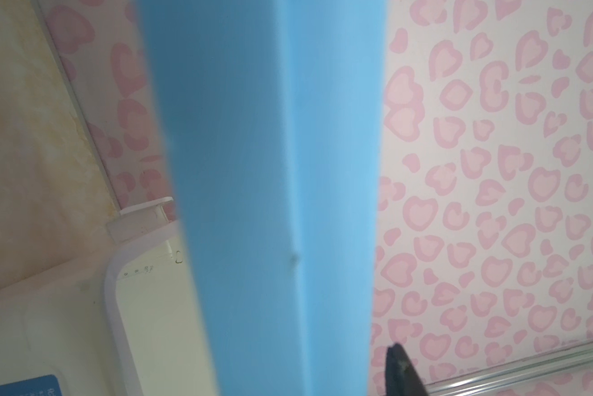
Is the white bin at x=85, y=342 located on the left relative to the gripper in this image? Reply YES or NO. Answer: YES
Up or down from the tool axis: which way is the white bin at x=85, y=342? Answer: down
